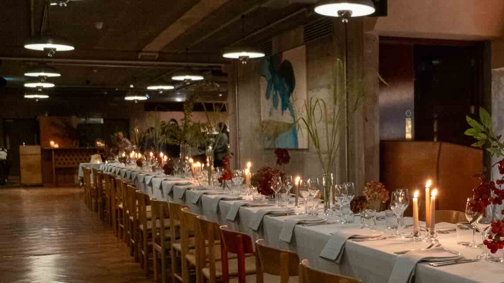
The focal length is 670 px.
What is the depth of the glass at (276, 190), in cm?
507.5
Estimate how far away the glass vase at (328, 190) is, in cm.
442.1
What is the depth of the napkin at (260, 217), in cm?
443.7
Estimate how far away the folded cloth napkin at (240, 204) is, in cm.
507.4
